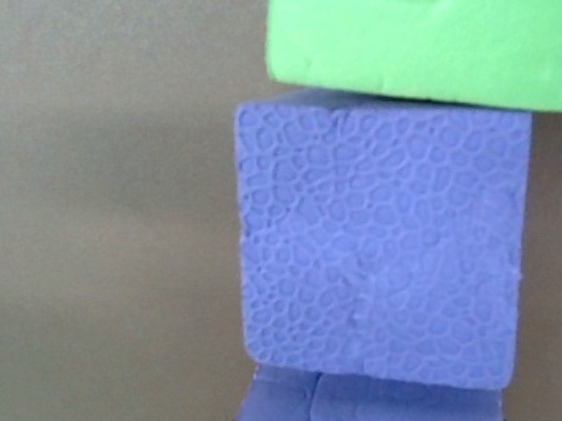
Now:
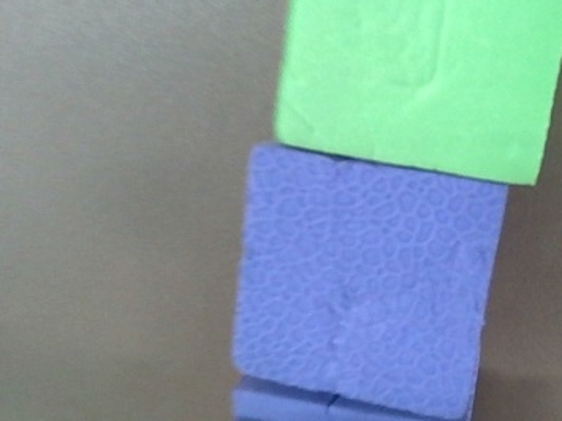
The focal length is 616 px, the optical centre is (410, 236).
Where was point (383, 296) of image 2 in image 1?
[402, 253]
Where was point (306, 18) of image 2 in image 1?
out of view
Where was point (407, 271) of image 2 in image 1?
[428, 222]
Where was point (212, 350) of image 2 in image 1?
[220, 329]
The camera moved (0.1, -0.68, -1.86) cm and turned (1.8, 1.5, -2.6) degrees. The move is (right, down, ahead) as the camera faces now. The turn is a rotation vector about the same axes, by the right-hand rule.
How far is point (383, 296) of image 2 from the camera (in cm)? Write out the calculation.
Match in image 1: (402, 253)
Lens distortion: small
Corrected for the turn = (402, 253) rotated by (-1.8, -1.5, 2.6) degrees = (385, 272)
Disparity in y = 272 - 296 = -24 px
Pixels from centre = 272 - 236 = 36 px
Depth = (focal length * move down - pixels from centre * move ahead) / disparity = (616 * (-0.68) - 36 * (-1.86)) / (-24) = (-418.88 - (-66.96)) / (-24) = -351.92 / (-24) = 14.7 cm
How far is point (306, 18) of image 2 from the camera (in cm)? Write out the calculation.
Match in image 1: out of view, so can't triangulate
Depth by eye ≈ 12.8 cm
